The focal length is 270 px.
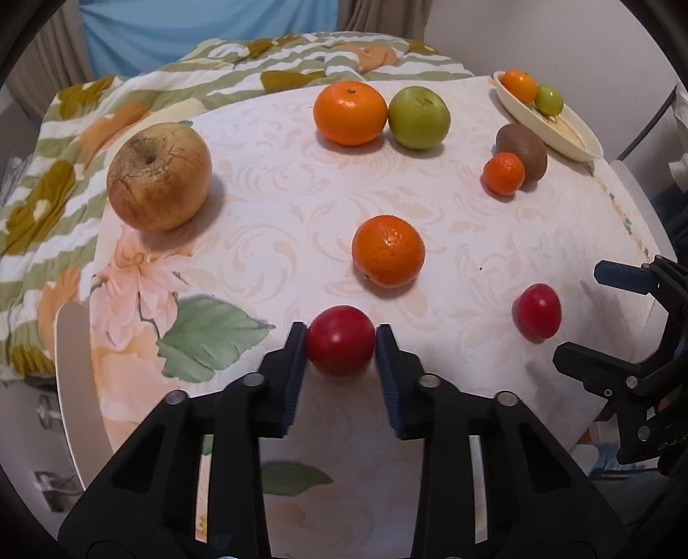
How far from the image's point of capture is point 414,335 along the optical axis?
0.132m

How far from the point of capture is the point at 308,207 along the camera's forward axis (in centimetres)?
16.6

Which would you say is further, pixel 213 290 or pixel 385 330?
pixel 213 290

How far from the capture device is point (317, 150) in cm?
19.2

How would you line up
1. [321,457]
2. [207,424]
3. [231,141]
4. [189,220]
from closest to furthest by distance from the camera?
[207,424] < [321,457] < [189,220] < [231,141]

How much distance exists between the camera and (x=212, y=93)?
51.0 cm

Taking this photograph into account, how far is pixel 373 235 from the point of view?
4.81 inches

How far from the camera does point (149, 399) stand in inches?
4.08

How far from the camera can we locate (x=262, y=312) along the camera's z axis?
134 mm

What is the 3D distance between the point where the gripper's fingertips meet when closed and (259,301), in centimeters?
4.7

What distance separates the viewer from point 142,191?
0.353ft

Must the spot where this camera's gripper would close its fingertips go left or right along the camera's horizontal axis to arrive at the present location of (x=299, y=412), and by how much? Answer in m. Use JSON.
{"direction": "left", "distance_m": 0.021}

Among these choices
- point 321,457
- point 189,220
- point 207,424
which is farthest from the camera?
point 189,220

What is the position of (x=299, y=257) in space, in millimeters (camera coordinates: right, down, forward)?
(-24, -3, 149)

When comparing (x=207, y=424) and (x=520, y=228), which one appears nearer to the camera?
(x=207, y=424)

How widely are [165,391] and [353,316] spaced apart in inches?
4.40

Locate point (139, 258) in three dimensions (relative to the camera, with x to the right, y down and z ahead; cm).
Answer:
(-13.8, -0.3, 14.2)

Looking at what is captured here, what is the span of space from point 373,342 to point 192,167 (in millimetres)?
132

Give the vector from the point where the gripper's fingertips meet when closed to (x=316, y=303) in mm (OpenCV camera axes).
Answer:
(-13, -14, 7)

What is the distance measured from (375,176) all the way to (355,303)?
0.314ft

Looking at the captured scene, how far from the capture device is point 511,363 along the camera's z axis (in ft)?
0.407

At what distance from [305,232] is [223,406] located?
0.113m

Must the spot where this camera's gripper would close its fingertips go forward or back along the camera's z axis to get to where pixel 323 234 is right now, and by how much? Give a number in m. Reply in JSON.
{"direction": "forward", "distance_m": 0.027}

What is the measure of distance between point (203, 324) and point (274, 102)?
8.78 inches

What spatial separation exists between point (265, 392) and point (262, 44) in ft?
3.771

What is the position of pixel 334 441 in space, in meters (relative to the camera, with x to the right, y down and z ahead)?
(-0.004, 0.085, 0.106)
